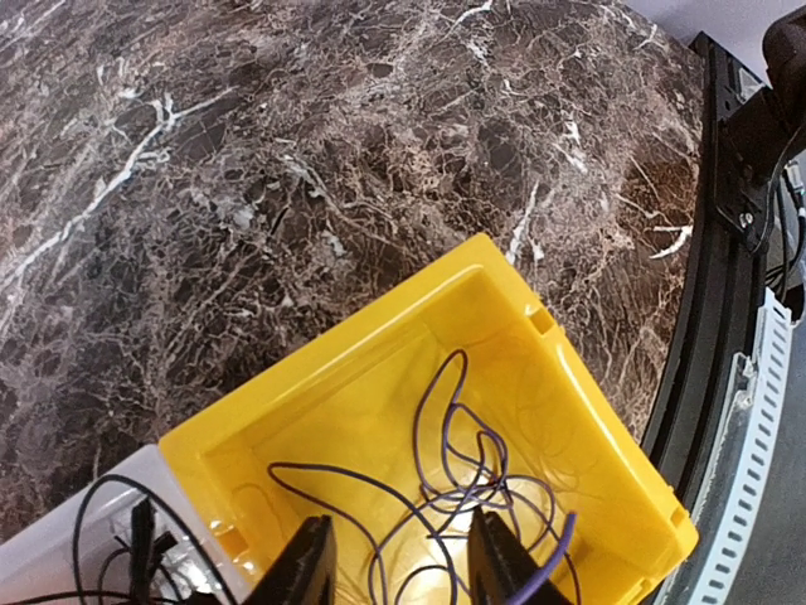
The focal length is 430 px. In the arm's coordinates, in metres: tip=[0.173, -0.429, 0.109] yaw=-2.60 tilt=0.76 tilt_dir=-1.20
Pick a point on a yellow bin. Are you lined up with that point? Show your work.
Yellow bin: at (336, 403)
Where the gripper would land, going straight down: (370, 494)
Gap right in the image ≈ -0.015 m
Gap up in the image ≈ 0.041 m
Image right, in the arm's axes = (cos(yaw), sin(yaw)) = (cos(-2.60), sin(-2.60)) = (-0.857, -0.516)
Image up, in the arm's axes = (-sin(yaw), cos(yaw)) = (0.516, -0.857)
Move = gap right * image right + gap up * image up = -0.015 * (-0.857, -0.516) + 0.041 * (0.516, -0.857) = (0.034, -0.027) m
Goal = tip + move = (0.173, -0.429) + (0.034, -0.027) = (0.207, -0.456) m
Length of the move = sqrt(0.034^2 + (-0.027)^2) = 0.043 m
Lined up (within 0.02 m)? 0.043 >= 0.02, so no
